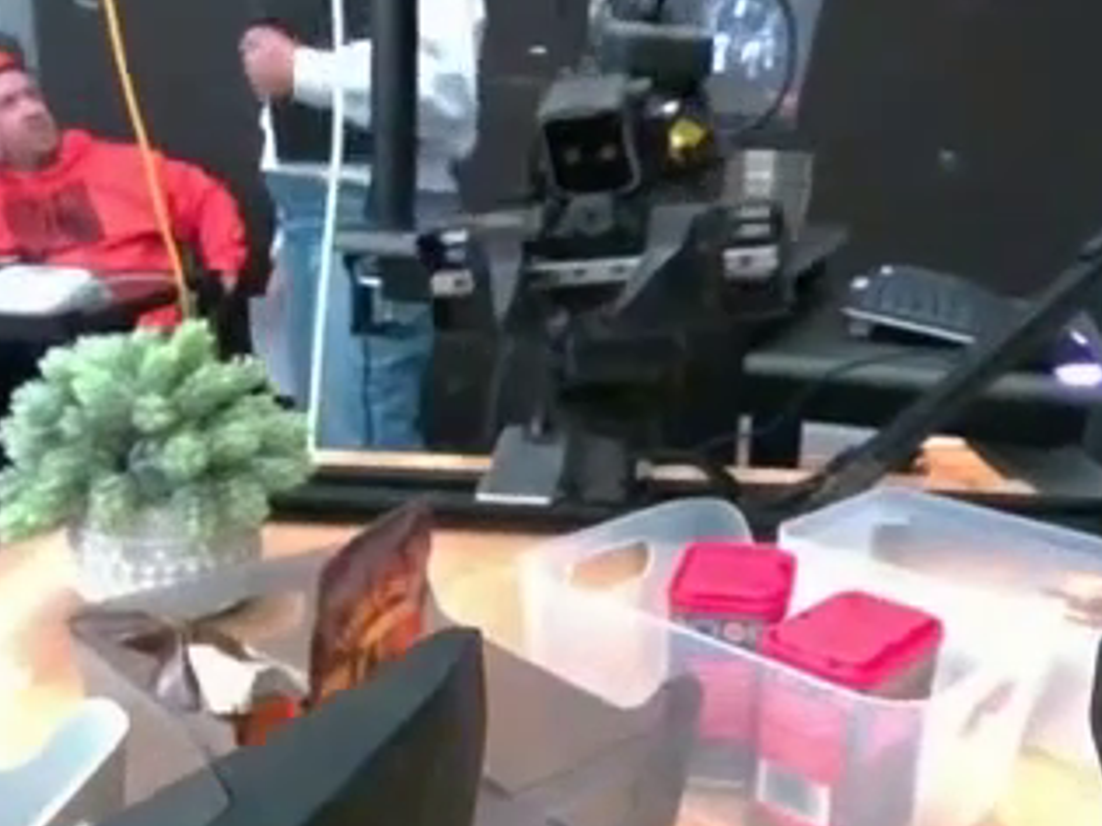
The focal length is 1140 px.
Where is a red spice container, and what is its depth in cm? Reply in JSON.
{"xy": [841, 726], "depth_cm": 38.5}
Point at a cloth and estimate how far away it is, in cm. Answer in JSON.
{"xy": [64, 215], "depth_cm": 246.6}
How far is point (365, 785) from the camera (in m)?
0.07
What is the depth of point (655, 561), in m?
0.56
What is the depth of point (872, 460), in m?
0.74
